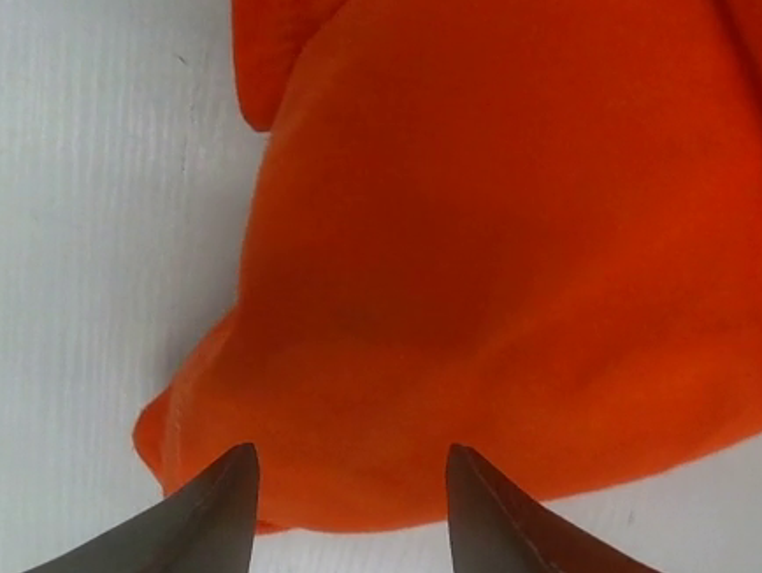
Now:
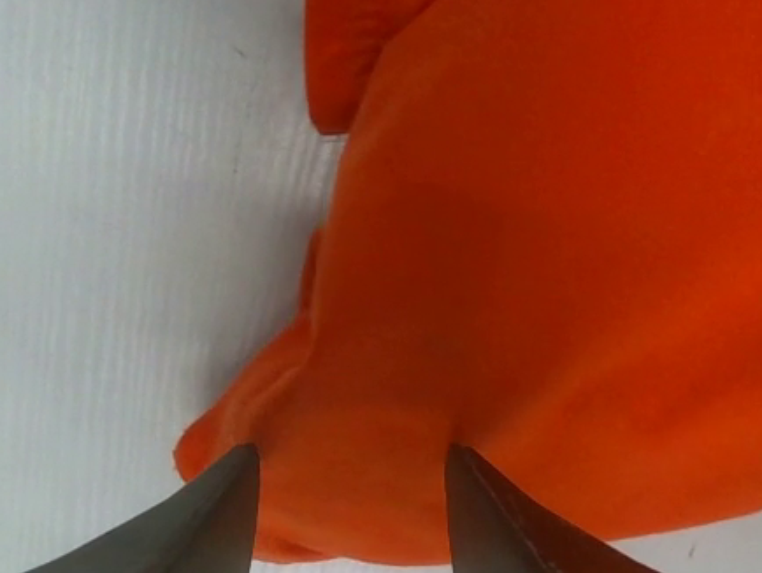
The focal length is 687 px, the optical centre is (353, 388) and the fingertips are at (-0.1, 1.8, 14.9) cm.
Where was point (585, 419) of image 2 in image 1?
[495, 380]
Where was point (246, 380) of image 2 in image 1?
[194, 363]
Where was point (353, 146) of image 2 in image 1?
[276, 139]
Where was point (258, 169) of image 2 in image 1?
[204, 166]
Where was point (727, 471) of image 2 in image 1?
[633, 427]
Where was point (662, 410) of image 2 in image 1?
[571, 373]
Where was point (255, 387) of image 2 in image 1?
[201, 368]
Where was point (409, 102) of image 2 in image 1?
[318, 95]
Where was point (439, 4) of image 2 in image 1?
[349, 7]
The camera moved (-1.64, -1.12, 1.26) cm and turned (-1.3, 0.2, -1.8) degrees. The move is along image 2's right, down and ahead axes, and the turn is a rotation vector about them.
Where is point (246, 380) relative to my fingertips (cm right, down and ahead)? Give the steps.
Same point in image 1: (194, 363)
Lens distortion: small
Without the rotation = (194, 363) rotated by (1.3, -0.2, 1.8) degrees = (192, 342)
Parallax in x = 192 − 246 = -54 px
Pixels from centre = 192 − 353 = -161 px
Depth = (focal length × move right − pixels from centre × move ahead) / parallax = (687 × (-1.64) − (-161) × 1.26) / (-54) = (-1126.68 − (-202.86)) / (-54) = -923.82 / (-54) = 17.1 cm
Right of the camera = (x − centre x) × depth / focal length = (246 − 353) × 17.1 / 687 = -2.7 cm
Down from the camera = (y − centre y) × depth / focal length = (380 − 388) × 17.1 / 687 = -0.2 cm
Offset = (right, down, depth) − fingertips = (-2.7, -0.2, 17.1) − (-0.1, 1.8, 14.9) = (-2.6, -2.0, 2.2) cm
Would closing now pinch that exact spot? no
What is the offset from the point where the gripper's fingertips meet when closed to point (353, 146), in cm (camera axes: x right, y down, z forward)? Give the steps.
Same point in image 1: (276, 139)
Lens distortion: small
Without the rotation = (276, 139) rotated by (1.3, -0.2, 1.8) degrees = (281, 119)
Parallax in x = 281 − 353 = -72 px
Pixels from centre = 281 − 353 = -72 px
Depth = (focal length × move right − pixels from centre × move ahead) / parallax = (687 × (-1.64) − (-72) × 1.26) / (-72) = (-1126.68 − (-90.72)) / (-72) = -1035.96 / (-72) = 14.4 cm
Right of the camera = (x − centre x) × depth / focal length = (353 − 353) × 14.4 / 687 = 0.0 cm
Down from the camera = (y − centre y) × depth / focal length = (146 − 388) × 14.4 / 687 = -5.1 cm
Offset = (right, down, depth) − fingertips = (0.0, -5.1, 14.4) − (-0.1, 1.8, 14.9) = (0.1, -6.9, -0.5) cm
Would closing now pinch that exact spot? no
